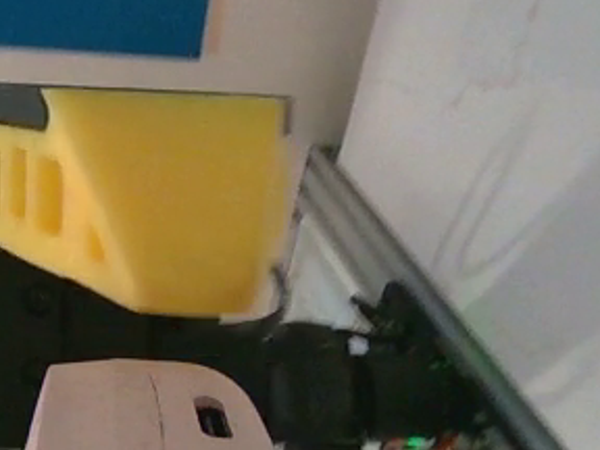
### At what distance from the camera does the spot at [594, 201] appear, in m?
Approximately 0.467 metres

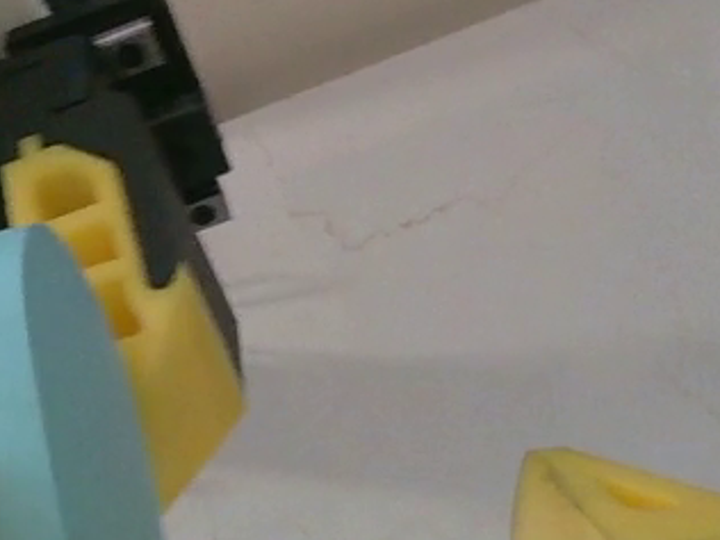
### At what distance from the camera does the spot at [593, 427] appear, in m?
Approximately 0.454 metres

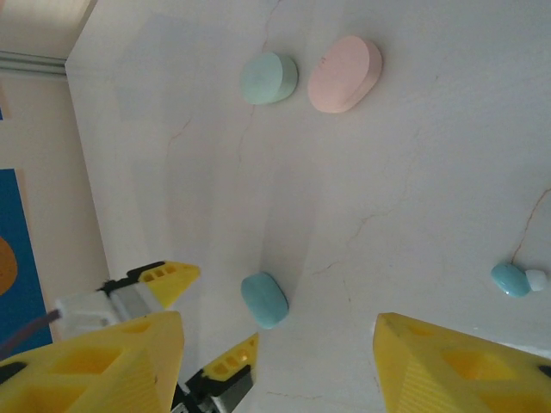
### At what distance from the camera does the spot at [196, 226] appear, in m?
Approximately 0.470 metres

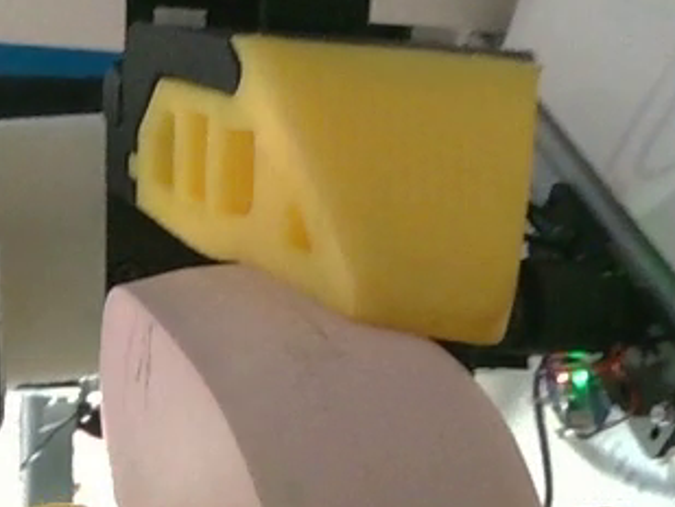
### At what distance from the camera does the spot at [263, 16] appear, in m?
Approximately 0.149 metres

